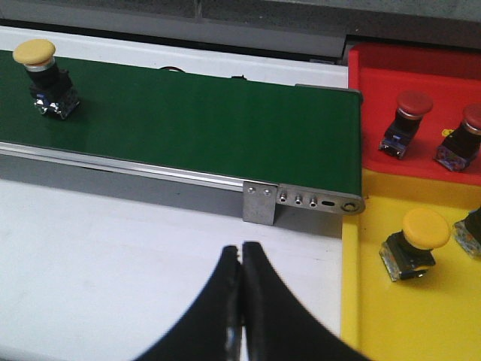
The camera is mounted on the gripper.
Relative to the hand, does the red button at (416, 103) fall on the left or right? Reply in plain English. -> Relative to the gripper, the red button at (416, 103) is on the right.
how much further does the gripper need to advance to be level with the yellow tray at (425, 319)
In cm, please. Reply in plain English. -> The forward offset of the yellow tray at (425, 319) from the gripper's fingertips along the approach axis is 16.8 centimeters.
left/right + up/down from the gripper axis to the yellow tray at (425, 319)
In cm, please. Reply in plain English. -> To center the yellow tray at (425, 319) on the tool axis, the gripper moves 16.2 centimeters right and 16.8 centimeters down.
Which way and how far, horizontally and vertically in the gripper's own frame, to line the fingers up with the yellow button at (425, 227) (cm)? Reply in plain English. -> Aligning the claw with the yellow button at (425, 227) in the gripper frame takes 14.8 centimeters right and 7.9 centimeters down.
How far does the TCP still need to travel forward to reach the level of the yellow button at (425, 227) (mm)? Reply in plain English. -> The yellow button at (425, 227) lies ahead of the gripper tips, along the gripper axis, by 173 millimeters.
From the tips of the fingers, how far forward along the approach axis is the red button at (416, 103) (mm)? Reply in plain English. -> Along the tool axis, the red button at (416, 103) sits beyond the tool tip by 306 millimeters.
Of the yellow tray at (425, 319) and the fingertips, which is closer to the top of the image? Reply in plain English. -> The fingertips are nearer the top of the image than the yellow tray at (425, 319).
